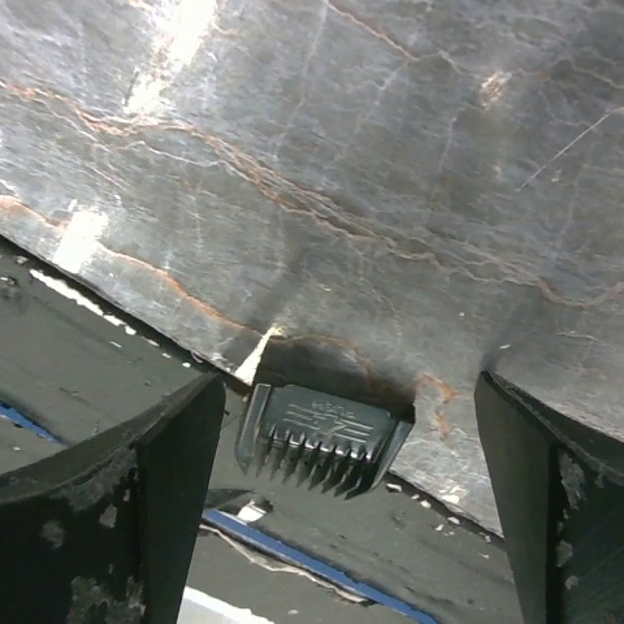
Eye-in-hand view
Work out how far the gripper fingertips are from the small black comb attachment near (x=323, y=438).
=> 1.7 cm.
